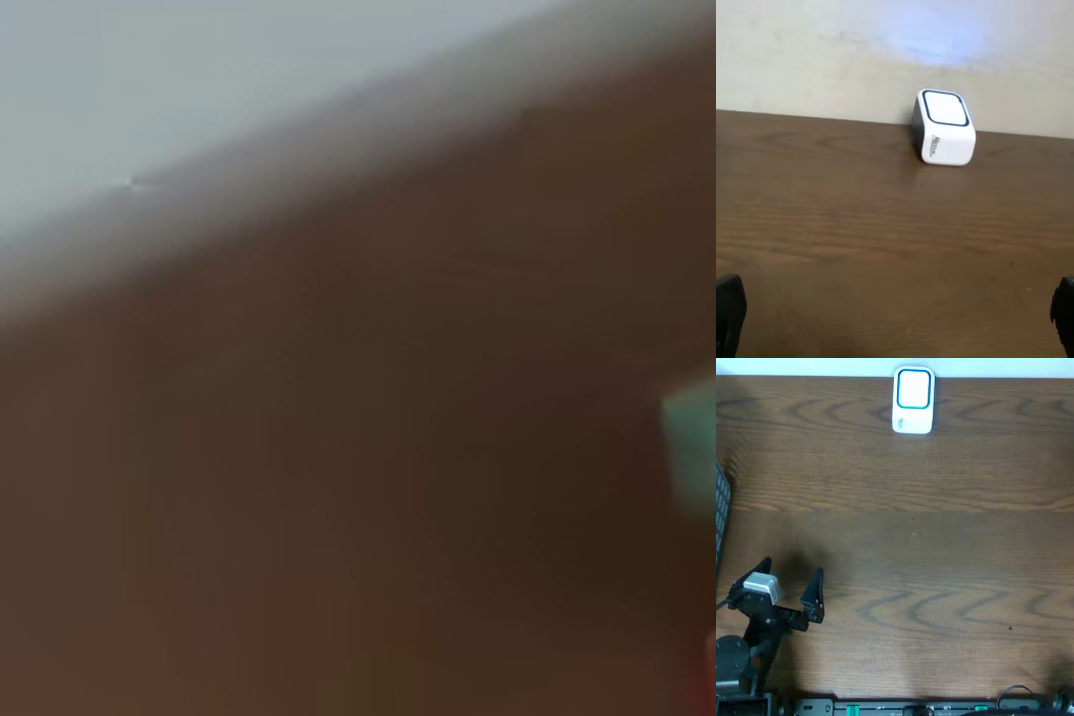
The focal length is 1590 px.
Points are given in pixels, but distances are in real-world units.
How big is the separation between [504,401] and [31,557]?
0.215 metres

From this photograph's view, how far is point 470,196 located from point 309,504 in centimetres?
18.1

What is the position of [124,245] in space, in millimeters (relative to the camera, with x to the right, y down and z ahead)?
(-107, -51, 744)

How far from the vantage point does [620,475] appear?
64.1cm

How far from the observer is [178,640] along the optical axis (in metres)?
0.643

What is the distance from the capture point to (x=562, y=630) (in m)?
0.602

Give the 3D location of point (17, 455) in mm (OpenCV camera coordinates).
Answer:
(-154, 45, 725)

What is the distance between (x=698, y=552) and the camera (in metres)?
0.609

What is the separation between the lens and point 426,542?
0.643 m

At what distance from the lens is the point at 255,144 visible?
72.5cm

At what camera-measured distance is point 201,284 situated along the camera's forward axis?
765mm

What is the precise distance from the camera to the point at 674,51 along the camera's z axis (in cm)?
76.0

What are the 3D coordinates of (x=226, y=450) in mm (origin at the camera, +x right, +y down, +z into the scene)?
(-56, 41, 698)

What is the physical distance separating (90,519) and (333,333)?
13.7cm

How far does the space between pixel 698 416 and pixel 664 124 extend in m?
0.176

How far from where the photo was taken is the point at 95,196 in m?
0.715
